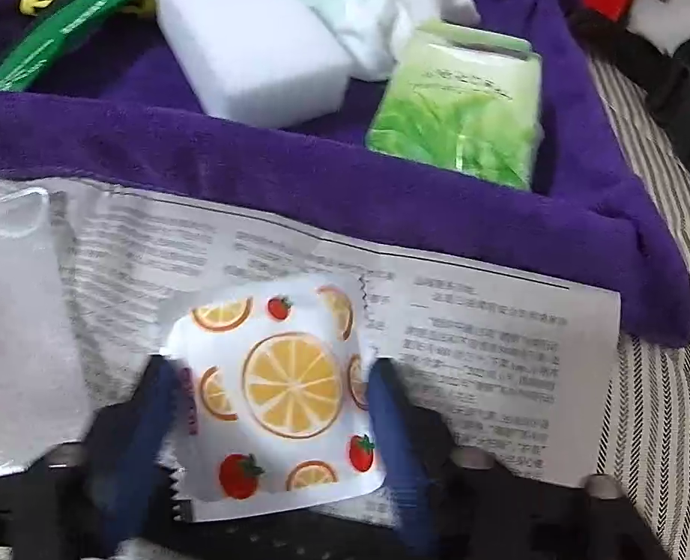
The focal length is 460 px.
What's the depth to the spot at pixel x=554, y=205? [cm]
about 12.1 centimeters
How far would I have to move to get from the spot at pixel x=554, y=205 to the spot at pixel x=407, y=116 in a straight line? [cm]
about 5.4 centimeters
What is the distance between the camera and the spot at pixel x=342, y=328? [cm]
about 12.5 centimeters
